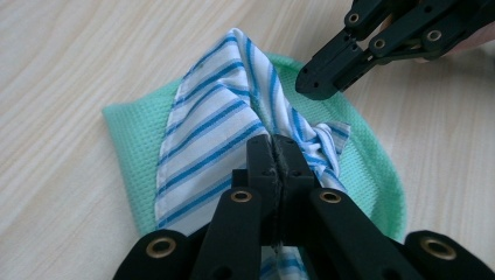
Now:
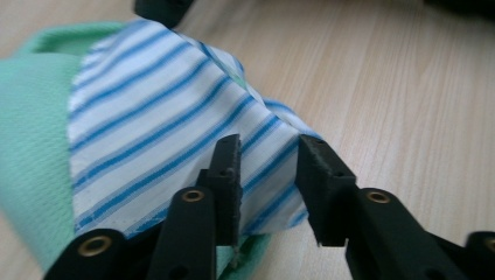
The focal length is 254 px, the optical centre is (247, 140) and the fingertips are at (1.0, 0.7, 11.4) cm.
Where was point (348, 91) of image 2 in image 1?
[387, 150]
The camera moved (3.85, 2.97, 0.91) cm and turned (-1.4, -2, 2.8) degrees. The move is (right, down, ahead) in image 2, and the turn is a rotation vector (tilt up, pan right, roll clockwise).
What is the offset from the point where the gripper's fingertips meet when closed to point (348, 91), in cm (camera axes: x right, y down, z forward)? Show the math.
Same point in image 1: (387, 150)
Lens distortion: small
With the camera's turn undone = (387, 150) rotated by (1.4, 2, -2.8) degrees = (399, 137)
Disparity in x = 399 - 348 = 51 px
Pixels from centre = 399 - 247 = 152 px
Depth = (focal length * move right - pixels from centre * move ahead) / disparity = (254 * 3.85 - 152 * 0.91) / 51 = (977.9 - 138.32) / 51 = 839.58 / 51 = 16.5 cm
Right of the camera = (x - centre x) * depth / focal length = (348 - 247) * 16.5 / 254 = 6.6 cm
Down from the camera = (y - centre y) * depth / focal length = (91 - 140) * 16.5 / 254 = -3.2 cm
From the fingertips = (right, down, depth) - fingertips = (6.6, -3.2, 16.5) - (1.0, 0.7, 11.4) = (5.6, -3.9, 5.1) cm
Is that point where the fingertips would close? no
